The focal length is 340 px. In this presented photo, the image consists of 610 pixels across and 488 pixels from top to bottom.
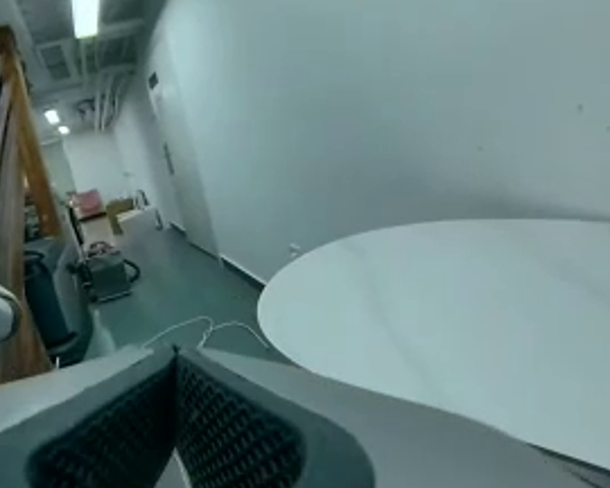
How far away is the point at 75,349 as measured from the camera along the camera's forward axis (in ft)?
5.55

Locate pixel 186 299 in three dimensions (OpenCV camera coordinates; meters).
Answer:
(-0.862, 0.438, 2.460)

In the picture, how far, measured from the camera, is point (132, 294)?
2594 mm

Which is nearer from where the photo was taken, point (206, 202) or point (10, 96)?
point (10, 96)

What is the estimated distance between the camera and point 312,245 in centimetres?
168.2

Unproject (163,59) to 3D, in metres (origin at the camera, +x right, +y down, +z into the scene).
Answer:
(-1.137, -1.592, 2.463)

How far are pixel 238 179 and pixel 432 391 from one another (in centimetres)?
189.2

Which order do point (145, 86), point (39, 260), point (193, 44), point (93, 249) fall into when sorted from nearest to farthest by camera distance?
point (39, 260)
point (193, 44)
point (93, 249)
point (145, 86)

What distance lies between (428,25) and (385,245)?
1.845 ft

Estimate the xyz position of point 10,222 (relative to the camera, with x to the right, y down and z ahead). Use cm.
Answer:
(-149.2, -5.8, 131.1)

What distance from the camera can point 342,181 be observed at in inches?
52.69

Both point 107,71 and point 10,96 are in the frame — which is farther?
point 107,71

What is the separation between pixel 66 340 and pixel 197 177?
5.594 ft

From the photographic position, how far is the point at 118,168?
454.9 centimetres

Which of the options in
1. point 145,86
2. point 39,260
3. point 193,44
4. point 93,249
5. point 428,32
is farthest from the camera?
point 145,86

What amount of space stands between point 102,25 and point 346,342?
3.38 metres

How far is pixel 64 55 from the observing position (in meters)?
2.58

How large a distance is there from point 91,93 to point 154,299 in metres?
3.18

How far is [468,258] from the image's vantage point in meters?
0.68

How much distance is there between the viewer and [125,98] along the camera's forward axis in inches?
151.82

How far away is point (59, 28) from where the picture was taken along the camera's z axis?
2.23 meters

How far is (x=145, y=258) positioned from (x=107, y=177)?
6.600 ft
